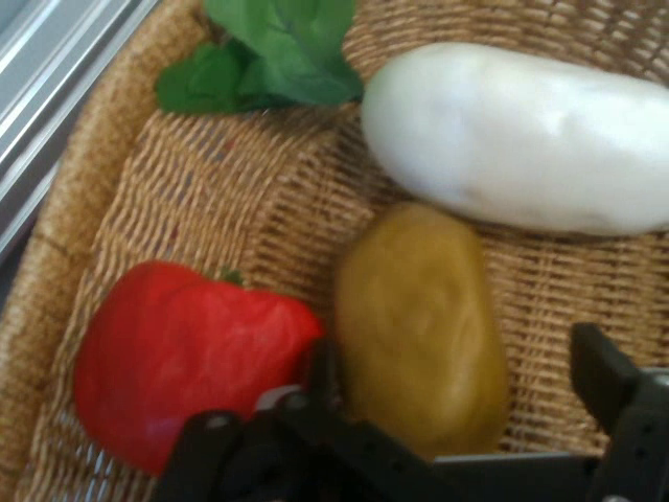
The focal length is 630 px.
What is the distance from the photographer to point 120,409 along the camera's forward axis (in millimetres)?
188

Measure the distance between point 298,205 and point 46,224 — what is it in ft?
0.326

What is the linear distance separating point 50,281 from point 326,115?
0.132 meters

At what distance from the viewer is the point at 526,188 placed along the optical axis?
0.718ft

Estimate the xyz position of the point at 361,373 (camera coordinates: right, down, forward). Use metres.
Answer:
(0.008, 0.038, 0.193)

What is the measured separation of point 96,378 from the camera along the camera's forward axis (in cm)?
19.4

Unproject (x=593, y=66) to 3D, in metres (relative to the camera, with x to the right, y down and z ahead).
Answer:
(0.108, -0.077, 0.268)

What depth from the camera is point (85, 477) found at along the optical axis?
0.208 m

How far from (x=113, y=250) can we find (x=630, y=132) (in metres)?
0.182

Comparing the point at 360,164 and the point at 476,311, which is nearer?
the point at 476,311

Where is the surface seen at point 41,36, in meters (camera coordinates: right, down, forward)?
(-0.144, -0.105, 0.313)

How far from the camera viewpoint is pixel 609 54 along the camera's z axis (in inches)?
10.56

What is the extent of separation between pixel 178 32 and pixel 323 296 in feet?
0.379

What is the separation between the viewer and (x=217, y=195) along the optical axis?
0.260m

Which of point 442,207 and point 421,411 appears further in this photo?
point 442,207

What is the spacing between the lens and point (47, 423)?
0.680 ft

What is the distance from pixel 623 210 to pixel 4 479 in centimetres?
21.7

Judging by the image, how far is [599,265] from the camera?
0.244 meters

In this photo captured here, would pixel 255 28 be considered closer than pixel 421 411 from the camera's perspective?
No

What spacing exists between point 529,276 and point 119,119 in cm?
16.3

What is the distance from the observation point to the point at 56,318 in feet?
0.683
